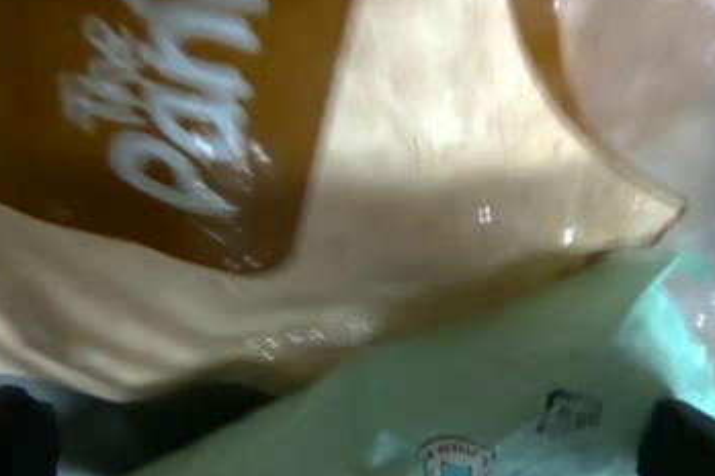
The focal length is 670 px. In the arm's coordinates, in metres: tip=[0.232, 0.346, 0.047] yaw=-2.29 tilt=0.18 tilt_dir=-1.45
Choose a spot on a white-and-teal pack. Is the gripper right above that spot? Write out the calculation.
White-and-teal pack: pixel (451, 454)
Where the gripper would land: (336, 426)
Error right in the image ≈ 0.015 m
Error up in the image ≈ 0.000 m
Image right, in the arm's axes = (cos(yaw), sin(yaw)) = (cos(-2.29), sin(-2.29)) = (-0.659, -0.752)
Image up, in the arm's axes = (-sin(yaw), cos(yaw)) = (0.752, -0.659)
Move = error right × image right + error up × image up = 0.015 × (-0.659, -0.752) + 0.000 × (0.752, -0.659) = (-0.010, -0.011) m
Goal = tip + move = (0.232, 0.346) + (-0.010, -0.011) = (0.222, 0.335) m
Length of the move = √((-0.010)² + (-0.011)²) = 0.015 m
Lined up (within 0.02 m)? 0.015 < 0.02, so yes
